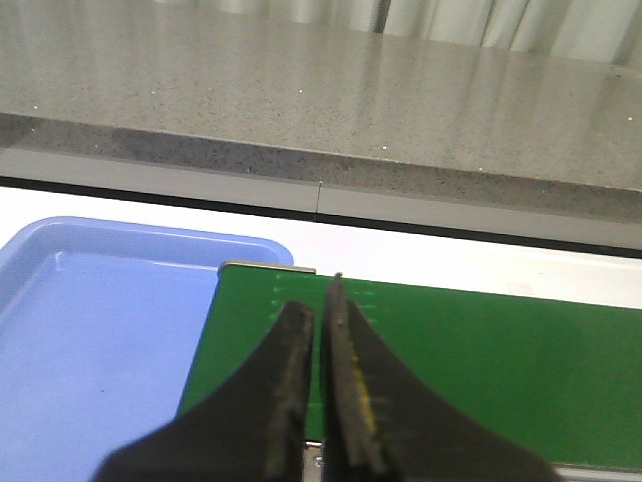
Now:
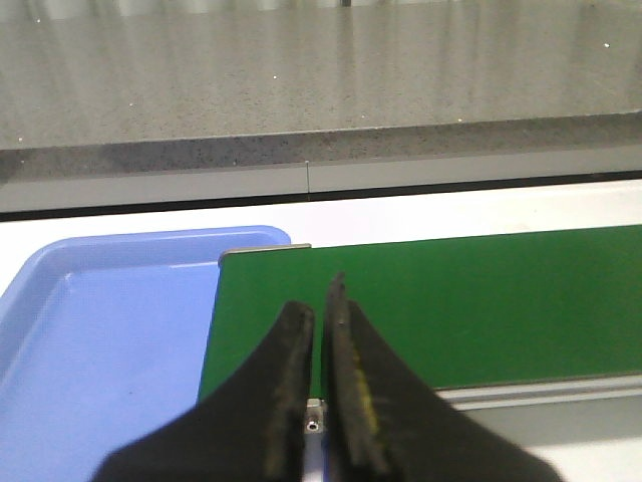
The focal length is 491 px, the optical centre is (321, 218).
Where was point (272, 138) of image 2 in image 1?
[291, 152]
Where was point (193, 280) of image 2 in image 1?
[186, 283]
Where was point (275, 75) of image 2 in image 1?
[301, 90]
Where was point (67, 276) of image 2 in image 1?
[57, 255]
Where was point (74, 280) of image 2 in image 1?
[64, 260]
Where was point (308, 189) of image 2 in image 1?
[316, 209]
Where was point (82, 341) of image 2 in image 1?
[62, 328]
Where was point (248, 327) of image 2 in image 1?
[241, 346]
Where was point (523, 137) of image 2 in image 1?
[540, 196]
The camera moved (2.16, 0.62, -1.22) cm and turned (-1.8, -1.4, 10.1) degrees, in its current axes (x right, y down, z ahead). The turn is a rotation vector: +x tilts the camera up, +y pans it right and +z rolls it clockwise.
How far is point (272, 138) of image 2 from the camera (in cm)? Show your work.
Match in image 1: (291, 152)
Lens distortion: small
Corrected for the turn = (291, 152) rotated by (1.8, 1.4, -10.1) degrees = (290, 142)
Disparity in x = 290 - 272 = 18 px
Pixels from centre = 290 - 321 = -31 px
Depth = (focal length * move right - pixels from centre * move ahead) / disparity = (491 * 2.16 - (-31) * (-1.22)) / 18 = (1060.56 - 37.82) / 18 = 1022.74 / 18 = 56.8 cm
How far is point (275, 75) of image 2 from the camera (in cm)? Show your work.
Match in image 1: (301, 90)
Lens distortion: small
Corrected for the turn = (301, 90) rotated by (1.8, 1.4, -10.1) degrees = (289, 78)
Disparity in x = 289 - 275 = 14 px
Pixels from centre = 289 - 321 = -32 px
Depth = (focal length * move right - pixels from centre * move ahead) / disparity = (491 * 2.16 - (-32) * (-1.22)) / 14 = (1060.56 - 39.04) / 14 = 1021.52 / 14 = 73.0 cm
